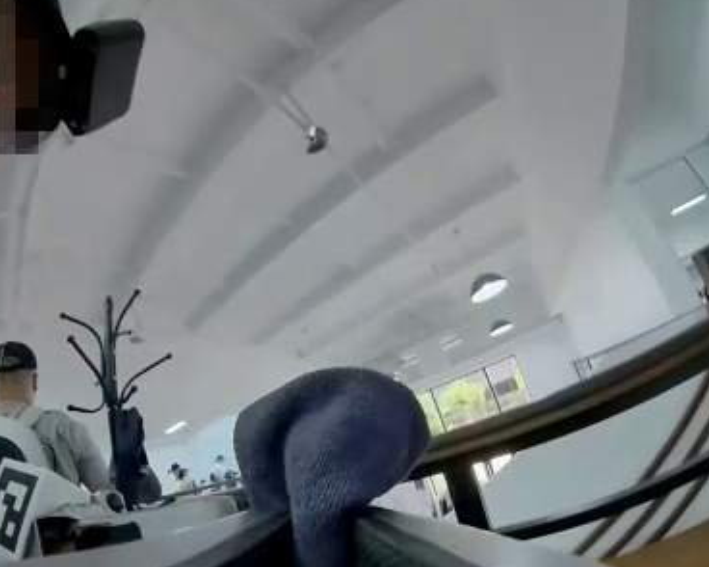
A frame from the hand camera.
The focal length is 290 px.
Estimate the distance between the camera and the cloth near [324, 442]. 0.3 ft.
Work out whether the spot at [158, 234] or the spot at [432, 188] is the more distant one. The spot at [432, 188], it's more distant.
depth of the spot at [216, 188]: The camera is 10.7 ft from the spot at [216, 188].
